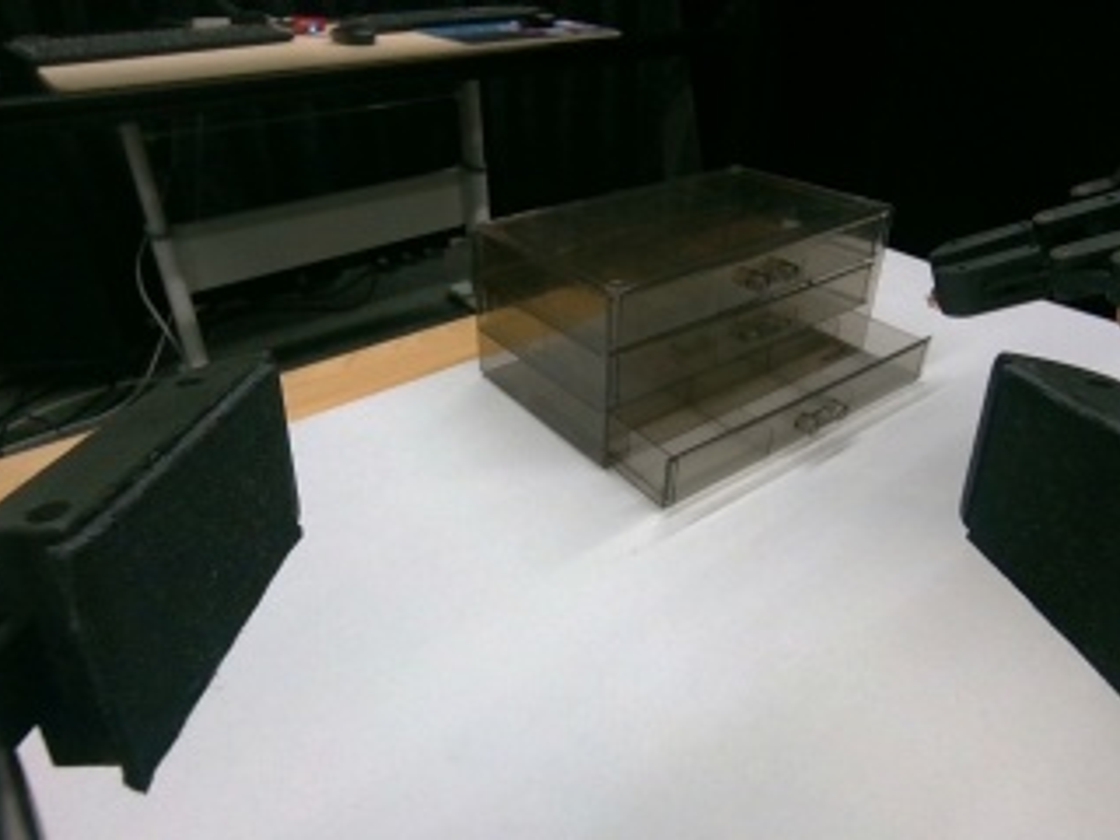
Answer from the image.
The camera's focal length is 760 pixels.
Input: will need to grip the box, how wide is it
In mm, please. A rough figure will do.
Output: Around 256 mm.
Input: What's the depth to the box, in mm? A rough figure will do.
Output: Around 412 mm.
